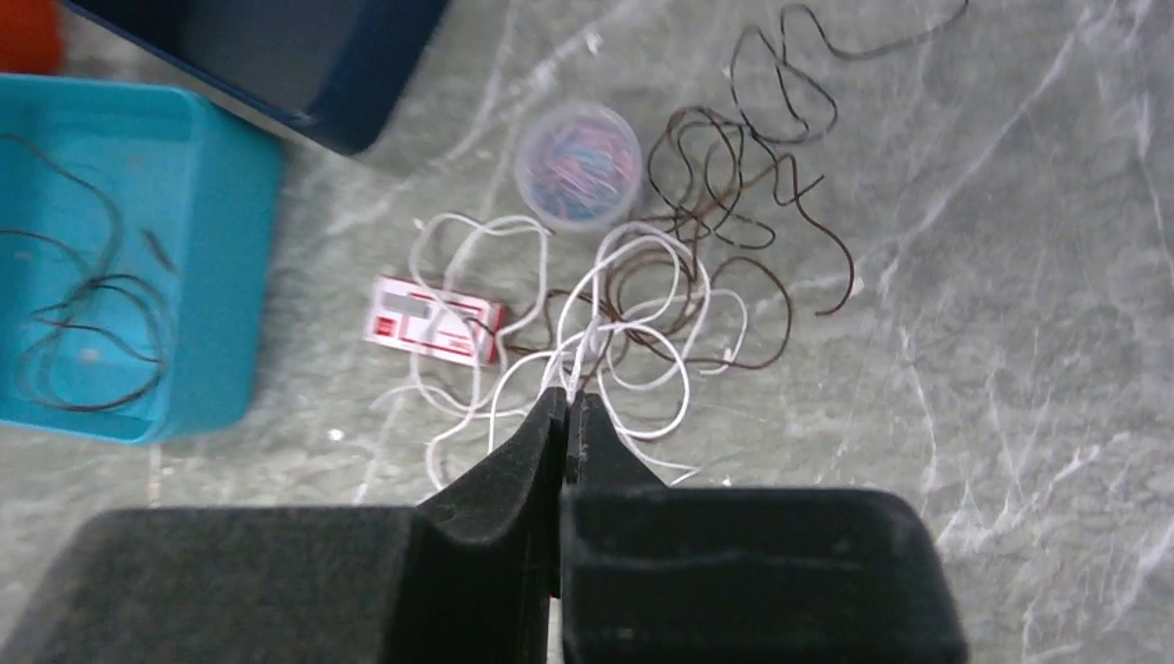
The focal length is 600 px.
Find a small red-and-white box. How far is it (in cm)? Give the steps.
Location: (404, 311)
Endpoints: (370, 307), (491, 336)
Span in the image = sqrt((491 - 370)^2 + (336 - 307)^2) = 124 px
Actual span: about 7.0 cm
Depth = focal length * actual span / span in the image = 600 * 7.0 / 124 = 33.9 cm
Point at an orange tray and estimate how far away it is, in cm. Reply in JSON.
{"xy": [31, 44], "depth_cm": 36.0}
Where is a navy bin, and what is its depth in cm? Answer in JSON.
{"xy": [312, 58], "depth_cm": 35.2}
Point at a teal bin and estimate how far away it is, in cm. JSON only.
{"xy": [140, 176], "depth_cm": 36.4}
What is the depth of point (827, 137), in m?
0.32
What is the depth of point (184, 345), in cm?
30.2
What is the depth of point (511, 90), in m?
0.34
